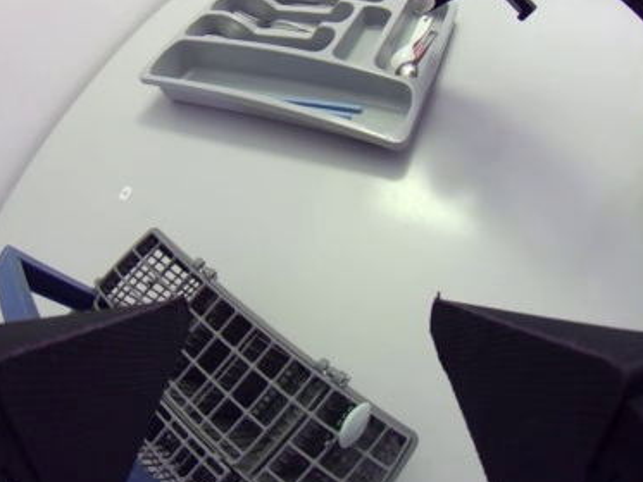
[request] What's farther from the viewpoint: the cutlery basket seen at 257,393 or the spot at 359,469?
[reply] the cutlery basket seen at 257,393
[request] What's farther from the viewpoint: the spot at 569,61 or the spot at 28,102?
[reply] the spot at 28,102
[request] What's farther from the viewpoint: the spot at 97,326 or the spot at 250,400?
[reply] the spot at 250,400
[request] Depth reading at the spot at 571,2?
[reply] ~0.469 m
